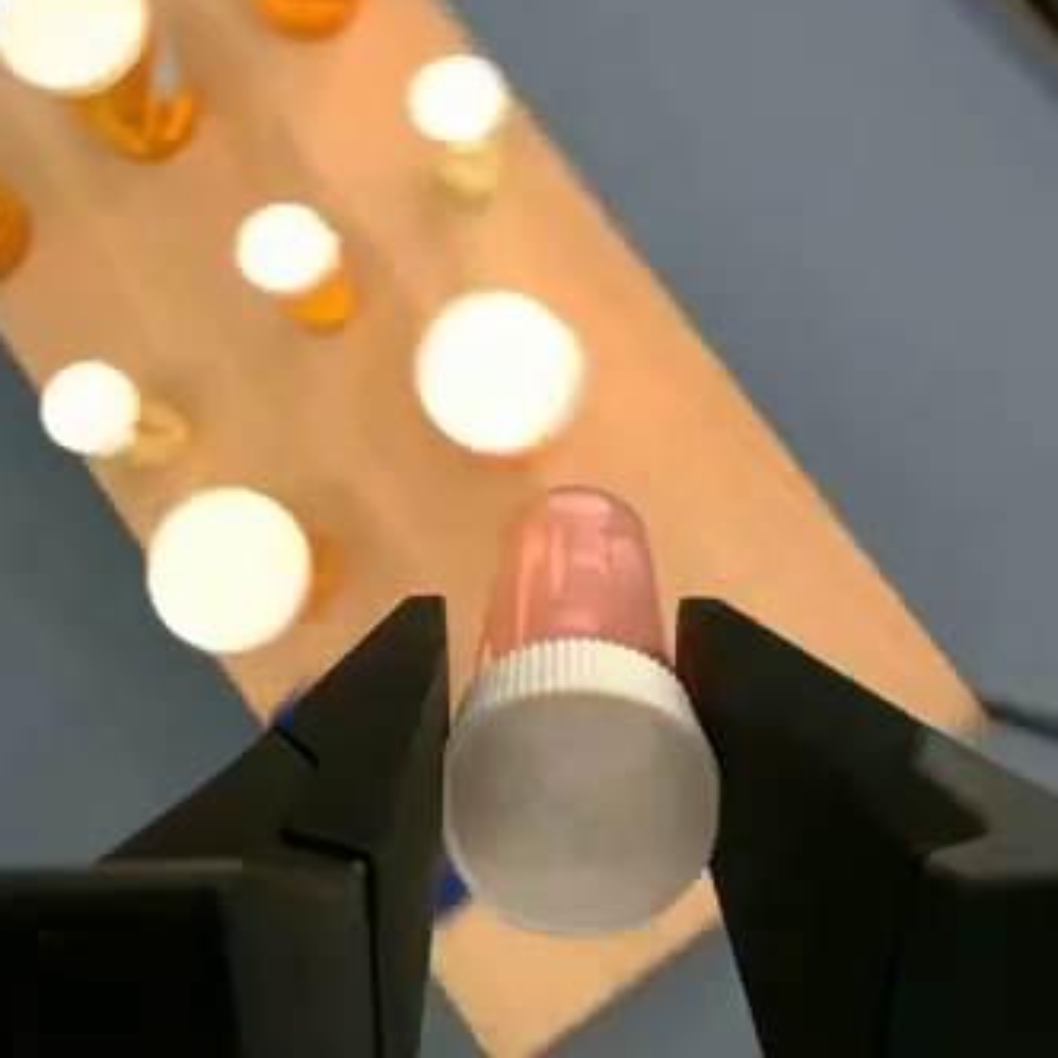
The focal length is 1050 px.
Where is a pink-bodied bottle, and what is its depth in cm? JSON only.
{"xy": [578, 830], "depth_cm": 8.9}
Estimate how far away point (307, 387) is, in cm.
36.5
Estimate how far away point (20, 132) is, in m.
0.377
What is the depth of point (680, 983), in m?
0.374
